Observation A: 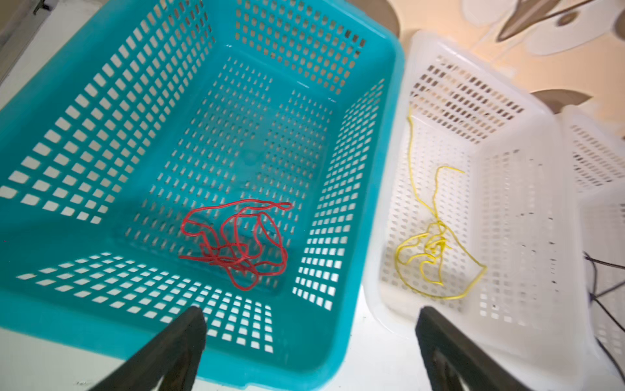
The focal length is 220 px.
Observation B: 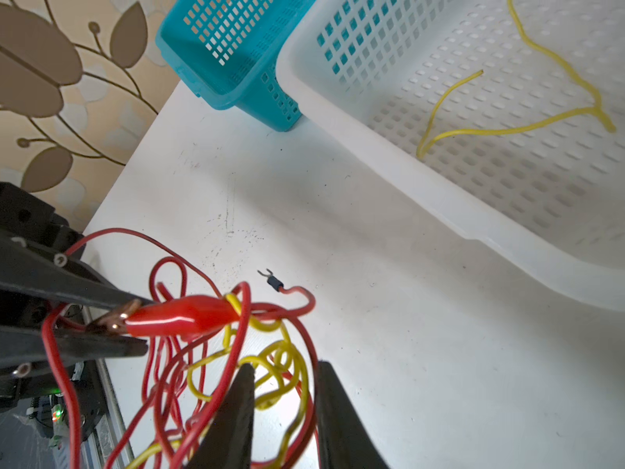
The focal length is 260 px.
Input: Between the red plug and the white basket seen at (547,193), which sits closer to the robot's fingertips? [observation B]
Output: the red plug
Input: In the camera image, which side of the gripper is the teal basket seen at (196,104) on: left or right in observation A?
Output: left
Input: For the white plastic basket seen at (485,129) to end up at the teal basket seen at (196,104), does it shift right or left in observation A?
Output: left
